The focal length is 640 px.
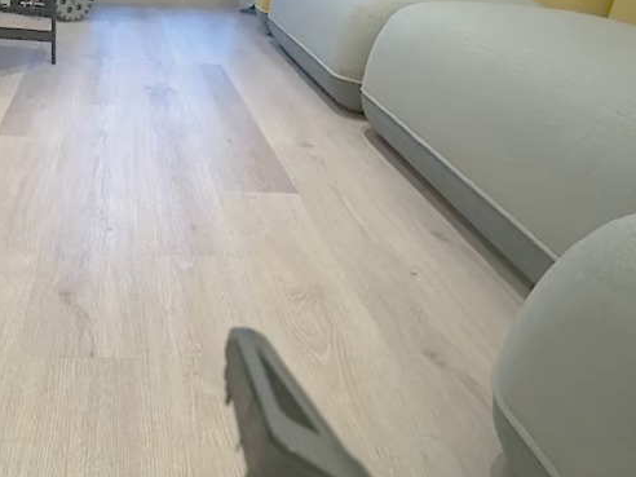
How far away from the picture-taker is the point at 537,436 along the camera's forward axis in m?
0.70

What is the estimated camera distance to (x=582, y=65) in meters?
1.25

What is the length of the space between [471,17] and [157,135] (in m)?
0.79

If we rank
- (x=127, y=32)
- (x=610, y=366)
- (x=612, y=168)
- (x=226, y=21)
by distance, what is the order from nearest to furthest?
1. (x=610, y=366)
2. (x=612, y=168)
3. (x=127, y=32)
4. (x=226, y=21)

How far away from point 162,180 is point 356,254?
47.3cm

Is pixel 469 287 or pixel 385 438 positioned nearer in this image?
pixel 385 438

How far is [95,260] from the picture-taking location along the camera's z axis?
3.524 ft

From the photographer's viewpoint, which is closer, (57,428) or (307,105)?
(57,428)

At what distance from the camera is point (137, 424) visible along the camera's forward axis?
2.461ft

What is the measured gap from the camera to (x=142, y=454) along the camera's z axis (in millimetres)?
711

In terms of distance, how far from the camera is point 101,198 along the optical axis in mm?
1301

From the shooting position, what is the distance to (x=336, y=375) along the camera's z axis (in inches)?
36.81

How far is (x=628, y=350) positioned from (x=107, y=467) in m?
0.52

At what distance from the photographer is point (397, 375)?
961mm

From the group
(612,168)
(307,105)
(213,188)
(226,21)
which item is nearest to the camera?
(612,168)

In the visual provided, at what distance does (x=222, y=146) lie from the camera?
1698 mm

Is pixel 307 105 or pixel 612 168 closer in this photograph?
pixel 612 168

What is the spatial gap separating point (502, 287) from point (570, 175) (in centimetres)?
23.9

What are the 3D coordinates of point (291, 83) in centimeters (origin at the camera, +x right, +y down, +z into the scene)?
(-10.2, -55.7, 237.1)

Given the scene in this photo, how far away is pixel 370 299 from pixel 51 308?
53.4 centimetres

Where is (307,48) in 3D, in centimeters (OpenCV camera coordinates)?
(-4.8, -66.7, 233.8)

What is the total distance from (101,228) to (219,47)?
5.811ft

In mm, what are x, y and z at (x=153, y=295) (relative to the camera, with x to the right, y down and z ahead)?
(-265, 92, 1015)
